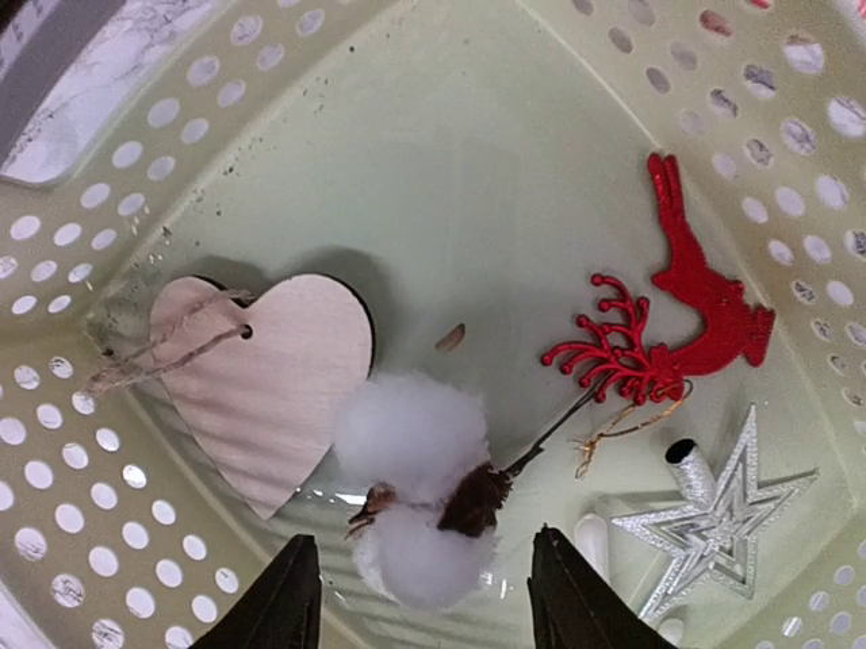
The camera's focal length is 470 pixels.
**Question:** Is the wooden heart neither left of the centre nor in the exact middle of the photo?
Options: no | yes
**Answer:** no

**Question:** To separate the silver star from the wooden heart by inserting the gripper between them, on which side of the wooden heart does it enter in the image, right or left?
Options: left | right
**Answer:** right

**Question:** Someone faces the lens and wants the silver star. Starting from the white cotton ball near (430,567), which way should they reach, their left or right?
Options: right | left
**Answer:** left

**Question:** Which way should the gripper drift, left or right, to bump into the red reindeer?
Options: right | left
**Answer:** right

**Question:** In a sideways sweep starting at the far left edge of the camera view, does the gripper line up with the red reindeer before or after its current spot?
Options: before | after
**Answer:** after

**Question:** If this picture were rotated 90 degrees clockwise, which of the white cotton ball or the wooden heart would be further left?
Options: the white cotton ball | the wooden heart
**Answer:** the white cotton ball

